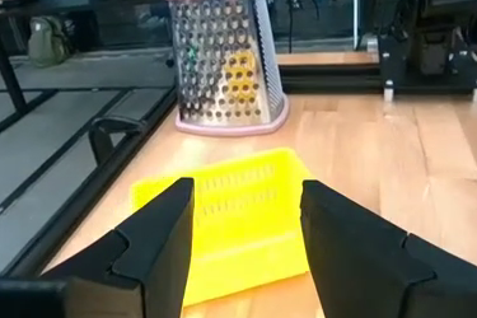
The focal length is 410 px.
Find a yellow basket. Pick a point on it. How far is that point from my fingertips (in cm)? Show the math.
Where the fingertips would meet: at (245, 196), depth: about 11.0 cm
Yellow basket: at (247, 199), depth: about 39.2 cm
Forward = object depth - fingertip depth = 39.2 - 11.0 = 28.2 cm
Right of the fingertips: about 2.8 cm
Down from the fingertips: about 5.1 cm
Total distance = sqrt(forward^2 + right^2 + down^2) = sqrt(28.2^2 + 2.8^2 + 5.1^2) = 28.8 cm
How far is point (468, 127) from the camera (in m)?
0.472
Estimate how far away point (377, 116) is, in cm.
52.4
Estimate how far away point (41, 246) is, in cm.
37.9
